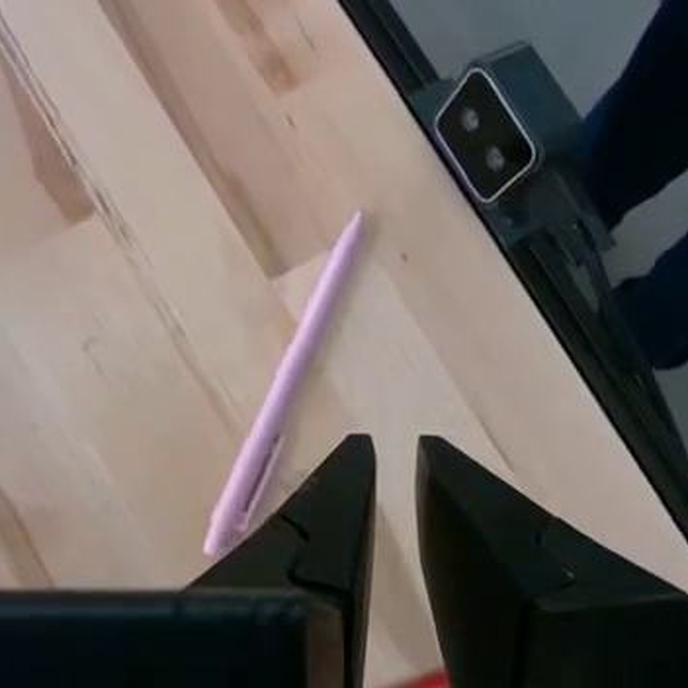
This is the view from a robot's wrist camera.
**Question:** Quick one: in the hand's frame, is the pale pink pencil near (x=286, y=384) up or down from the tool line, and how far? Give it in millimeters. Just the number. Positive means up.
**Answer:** -39

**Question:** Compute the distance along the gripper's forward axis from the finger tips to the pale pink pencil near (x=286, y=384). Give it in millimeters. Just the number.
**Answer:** 132

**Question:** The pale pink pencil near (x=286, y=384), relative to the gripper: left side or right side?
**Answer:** left

